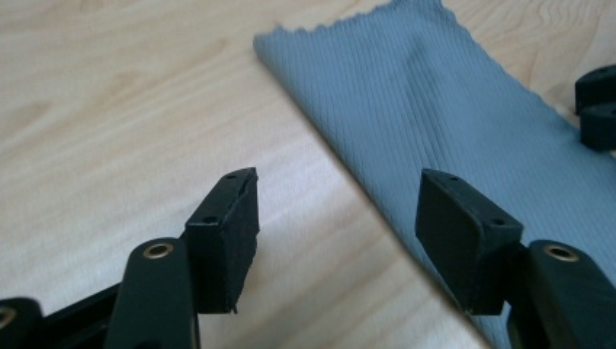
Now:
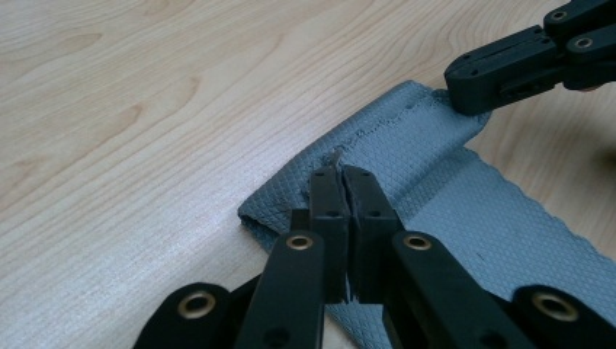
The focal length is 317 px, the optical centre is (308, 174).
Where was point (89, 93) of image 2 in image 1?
[181, 25]
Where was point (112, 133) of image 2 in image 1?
[199, 59]
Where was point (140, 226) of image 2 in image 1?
[219, 141]
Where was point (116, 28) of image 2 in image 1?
out of view
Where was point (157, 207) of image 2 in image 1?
[236, 127]
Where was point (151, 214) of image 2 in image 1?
[230, 133]
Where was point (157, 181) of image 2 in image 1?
[237, 105]
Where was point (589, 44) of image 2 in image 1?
out of view
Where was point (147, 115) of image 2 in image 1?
[232, 48]
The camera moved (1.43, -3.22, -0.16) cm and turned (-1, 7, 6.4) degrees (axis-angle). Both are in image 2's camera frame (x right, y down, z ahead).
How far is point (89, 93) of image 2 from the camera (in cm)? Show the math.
Match in image 1: (181, 25)
Lens distortion: small
With the camera's turn undone = (181, 25) rotated by (1, -7, -6.4) degrees = (114, 27)
Parallax in y = 27 - 93 = -66 px
Pixels from centre = 27 - 174 = -147 px
Depth = (focal length * move down - pixels from centre * move ahead) / parallax = (317 * (-3.22) - (-147) * (-0.16)) / (-66) = (-1020.74 - 23.52) / (-66) = -1044.26 / (-66) = 15.8 cm
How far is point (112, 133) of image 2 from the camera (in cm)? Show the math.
Match in image 1: (199, 59)
Lens distortion: small
With the camera's turn undone = (199, 59) rotated by (1, -7, -6.4) degrees = (139, 62)
Parallax in y = 62 - 133 = -71 px
Pixels from centre = 62 - 174 = -112 px
Depth = (focal length * move down - pixels from centre * move ahead) / parallax = (317 * (-3.22) - (-112) * (-0.16)) / (-71) = (-1020.74 - 17.92) / (-71) = -1038.66 / (-71) = 14.6 cm
